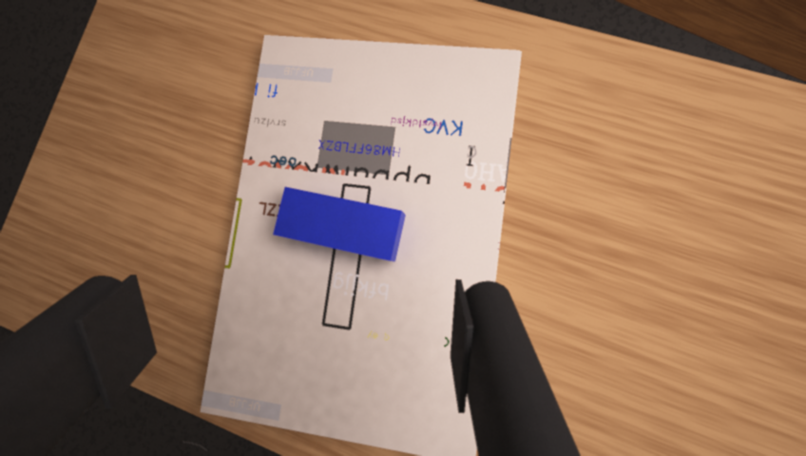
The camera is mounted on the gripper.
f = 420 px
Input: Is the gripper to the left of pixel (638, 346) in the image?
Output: yes
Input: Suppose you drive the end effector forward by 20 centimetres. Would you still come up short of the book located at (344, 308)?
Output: no
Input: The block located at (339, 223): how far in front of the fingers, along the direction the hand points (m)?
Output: ~0.094 metres
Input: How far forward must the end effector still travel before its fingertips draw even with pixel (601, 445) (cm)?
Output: ~5.4 centimetres
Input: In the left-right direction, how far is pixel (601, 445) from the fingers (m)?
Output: 0.118 metres to the right
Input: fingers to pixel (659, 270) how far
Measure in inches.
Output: ~7.0 inches
